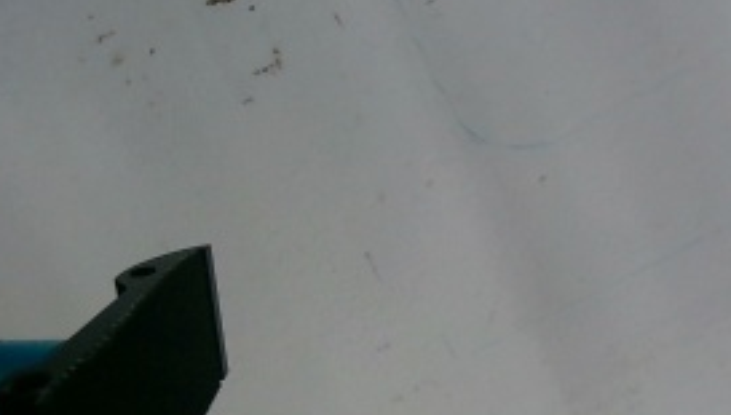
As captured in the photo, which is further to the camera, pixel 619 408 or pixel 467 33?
pixel 619 408

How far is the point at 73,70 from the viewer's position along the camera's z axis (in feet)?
0.871

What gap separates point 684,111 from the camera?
24.0cm

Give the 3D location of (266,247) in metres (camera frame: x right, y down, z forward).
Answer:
(-0.044, 0.018, 0.271)

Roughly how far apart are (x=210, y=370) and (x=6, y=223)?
0.759ft

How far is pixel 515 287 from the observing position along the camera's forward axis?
26.2cm

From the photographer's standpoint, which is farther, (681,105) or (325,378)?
(325,378)

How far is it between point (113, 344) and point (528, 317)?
0.222m

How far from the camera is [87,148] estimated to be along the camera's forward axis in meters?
0.271

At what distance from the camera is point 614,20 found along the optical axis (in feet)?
0.778

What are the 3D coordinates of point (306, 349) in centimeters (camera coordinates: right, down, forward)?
(-2.7, 6.7, 27.8)

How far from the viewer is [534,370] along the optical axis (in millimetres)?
268

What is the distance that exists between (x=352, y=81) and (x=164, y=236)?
11.0 centimetres

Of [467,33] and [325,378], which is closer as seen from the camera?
[467,33]

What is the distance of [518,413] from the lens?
273mm

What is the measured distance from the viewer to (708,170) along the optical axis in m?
0.243

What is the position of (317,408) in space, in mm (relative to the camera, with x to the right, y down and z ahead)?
(-23, 97, 283)

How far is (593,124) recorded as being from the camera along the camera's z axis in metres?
0.245

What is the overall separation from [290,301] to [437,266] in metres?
0.070

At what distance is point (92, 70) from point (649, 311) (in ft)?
0.886

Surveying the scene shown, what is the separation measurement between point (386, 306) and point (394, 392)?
1.72 inches
